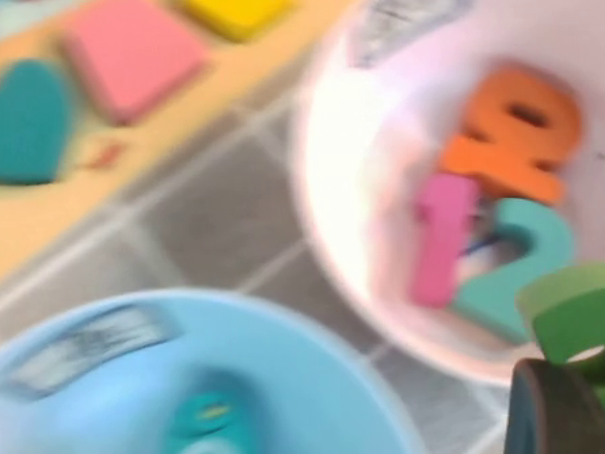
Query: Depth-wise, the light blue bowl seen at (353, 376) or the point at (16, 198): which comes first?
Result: It's the light blue bowl seen at (353, 376).
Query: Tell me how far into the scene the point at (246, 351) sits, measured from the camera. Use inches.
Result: 8.0 inches from the camera.
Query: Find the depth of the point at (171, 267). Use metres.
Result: Estimated at 0.235 metres.
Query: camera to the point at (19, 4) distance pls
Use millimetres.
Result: Approximately 253 millimetres.
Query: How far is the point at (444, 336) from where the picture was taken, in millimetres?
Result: The depth is 230 millimetres.
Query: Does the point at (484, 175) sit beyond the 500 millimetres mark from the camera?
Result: no
